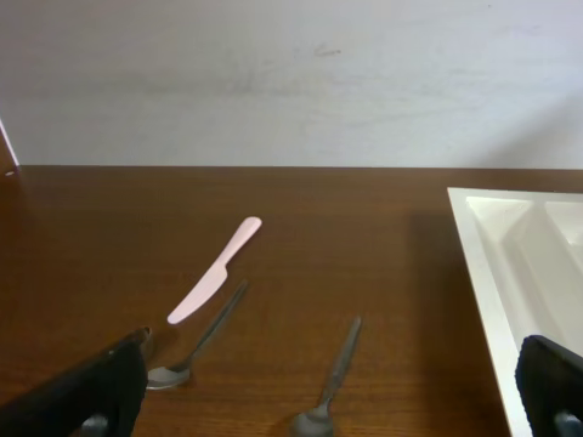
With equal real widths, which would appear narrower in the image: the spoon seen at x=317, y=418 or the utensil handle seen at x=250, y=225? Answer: The utensil handle.
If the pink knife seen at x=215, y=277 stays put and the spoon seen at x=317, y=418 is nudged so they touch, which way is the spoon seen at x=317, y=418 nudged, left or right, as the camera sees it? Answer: Left.
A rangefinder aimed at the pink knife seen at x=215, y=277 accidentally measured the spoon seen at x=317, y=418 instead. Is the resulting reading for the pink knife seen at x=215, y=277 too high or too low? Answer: Too low.
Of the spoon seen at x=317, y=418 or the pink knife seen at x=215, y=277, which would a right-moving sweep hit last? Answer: The spoon.
